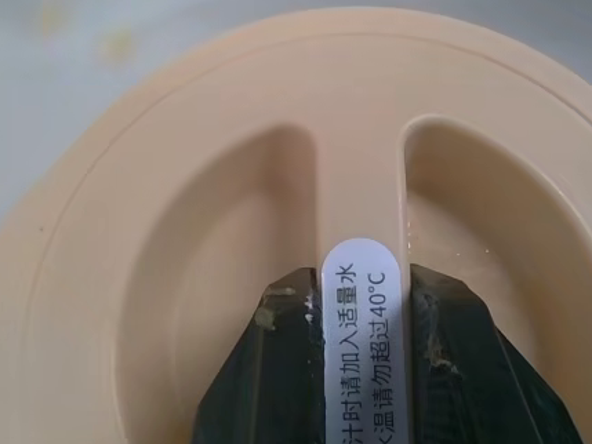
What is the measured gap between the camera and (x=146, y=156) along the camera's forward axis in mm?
107

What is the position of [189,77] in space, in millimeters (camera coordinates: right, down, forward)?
(-22, -29, 113)

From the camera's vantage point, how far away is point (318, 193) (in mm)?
99

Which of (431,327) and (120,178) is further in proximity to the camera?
(120,178)

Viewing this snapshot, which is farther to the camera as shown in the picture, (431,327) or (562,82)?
(562,82)

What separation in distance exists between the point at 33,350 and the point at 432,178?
8.3 cm

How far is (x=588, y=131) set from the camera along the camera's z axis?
0.349ft

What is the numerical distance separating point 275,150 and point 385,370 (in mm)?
49

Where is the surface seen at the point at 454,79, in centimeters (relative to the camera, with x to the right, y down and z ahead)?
(3.2, -2.9, 11.0)

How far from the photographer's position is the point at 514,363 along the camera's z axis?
0.070m

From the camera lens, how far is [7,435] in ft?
0.295

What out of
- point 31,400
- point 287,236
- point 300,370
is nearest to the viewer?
point 300,370

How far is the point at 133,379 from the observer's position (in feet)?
0.318

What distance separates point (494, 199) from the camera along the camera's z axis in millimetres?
111

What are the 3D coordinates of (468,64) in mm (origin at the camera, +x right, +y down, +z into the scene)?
(35, -32, 112)

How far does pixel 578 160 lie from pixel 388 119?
3.7 centimetres

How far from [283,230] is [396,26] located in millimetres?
49

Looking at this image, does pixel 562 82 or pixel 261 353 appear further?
pixel 562 82

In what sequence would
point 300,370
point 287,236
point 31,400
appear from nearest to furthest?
point 300,370 < point 31,400 < point 287,236

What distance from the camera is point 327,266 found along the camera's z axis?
9.0 centimetres

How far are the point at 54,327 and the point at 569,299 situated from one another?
9.4cm

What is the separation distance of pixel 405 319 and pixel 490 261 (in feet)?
0.125

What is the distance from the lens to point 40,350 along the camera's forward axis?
0.094 meters
